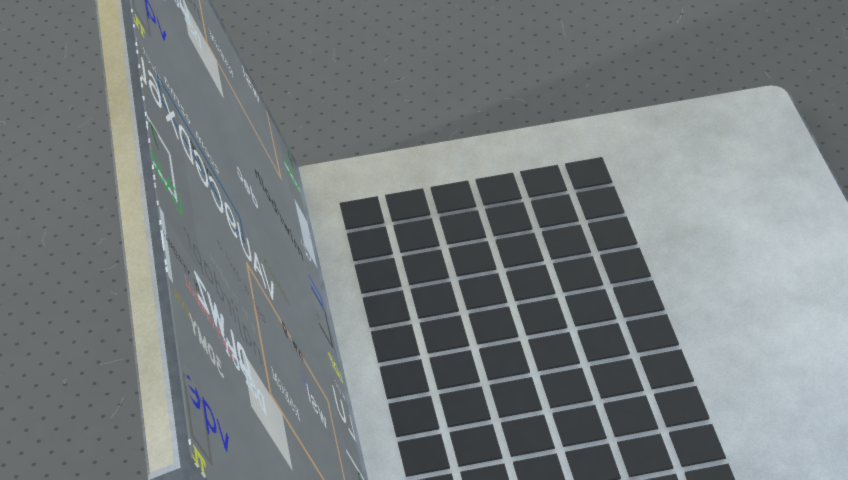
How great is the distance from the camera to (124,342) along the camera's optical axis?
29.09 inches

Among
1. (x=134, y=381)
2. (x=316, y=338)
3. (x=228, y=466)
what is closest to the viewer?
(x=228, y=466)

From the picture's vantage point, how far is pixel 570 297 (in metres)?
0.72

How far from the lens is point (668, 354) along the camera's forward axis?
698 millimetres

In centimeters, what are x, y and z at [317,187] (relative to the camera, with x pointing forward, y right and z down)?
(78.1, -4.4, -2.2)

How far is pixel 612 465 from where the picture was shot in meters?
0.66

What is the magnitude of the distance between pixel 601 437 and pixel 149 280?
9.76 inches

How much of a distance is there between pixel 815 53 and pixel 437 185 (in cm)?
19.3

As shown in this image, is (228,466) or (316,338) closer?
(228,466)

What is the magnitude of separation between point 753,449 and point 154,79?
253mm

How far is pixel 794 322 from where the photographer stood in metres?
0.71

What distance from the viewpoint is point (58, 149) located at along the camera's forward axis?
0.83 meters

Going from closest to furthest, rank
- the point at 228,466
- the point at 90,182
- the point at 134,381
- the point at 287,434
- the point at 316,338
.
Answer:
the point at 228,466, the point at 287,434, the point at 316,338, the point at 134,381, the point at 90,182

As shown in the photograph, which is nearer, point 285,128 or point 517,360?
point 517,360

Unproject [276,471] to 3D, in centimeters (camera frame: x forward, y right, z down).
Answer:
(51.9, -4.1, 6.4)

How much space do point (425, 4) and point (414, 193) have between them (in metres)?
0.15

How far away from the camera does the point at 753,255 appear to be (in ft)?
2.41

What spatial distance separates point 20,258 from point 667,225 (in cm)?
26.6

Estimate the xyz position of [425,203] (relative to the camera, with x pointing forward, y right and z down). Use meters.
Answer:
(0.768, 0.001, -0.015)

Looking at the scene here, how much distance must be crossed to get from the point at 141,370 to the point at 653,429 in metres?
0.27

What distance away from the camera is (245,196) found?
637 mm

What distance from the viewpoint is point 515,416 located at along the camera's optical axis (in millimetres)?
682
